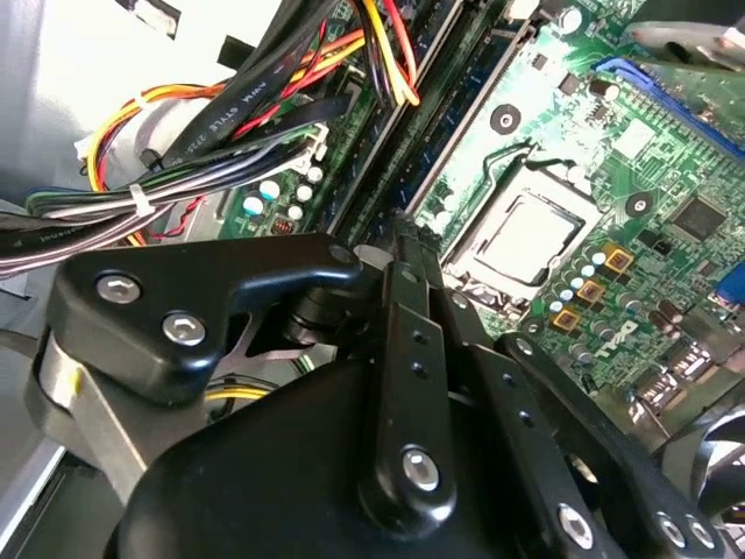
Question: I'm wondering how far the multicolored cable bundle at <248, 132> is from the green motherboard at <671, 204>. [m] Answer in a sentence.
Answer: Measured point to point, the green motherboard at <671, 204> and the multicolored cable bundle at <248, 132> are 0.181 metres apart.

